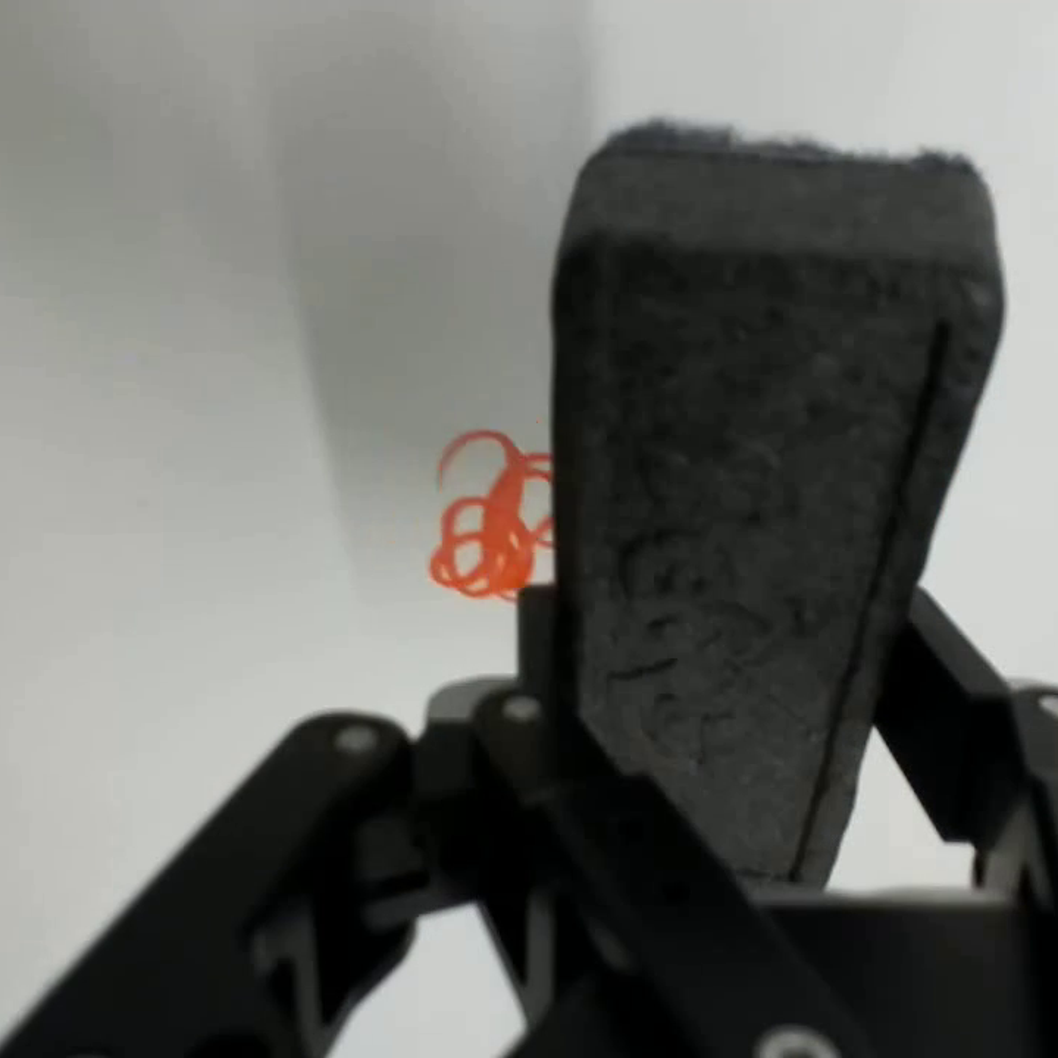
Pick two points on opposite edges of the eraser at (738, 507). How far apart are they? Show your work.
Real span ~ 4.8 cm
Edge pixels: (554, 486), (933, 530)
Span in the image = sqrt((933 - 554)**2 + (530 - 486)**2) = 382 px
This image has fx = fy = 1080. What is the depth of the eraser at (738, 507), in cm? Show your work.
Distance = focal length * real span / span in the image = 1080 * 4.8 / 382 = 13.6 cm
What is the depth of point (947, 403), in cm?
12.5
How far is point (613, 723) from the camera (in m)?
0.158
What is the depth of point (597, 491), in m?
0.139
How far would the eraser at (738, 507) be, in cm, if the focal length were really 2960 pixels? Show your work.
Distance = focal length * real span / span in the image = 2960 * 4.8 / 382 = 37.2 cm
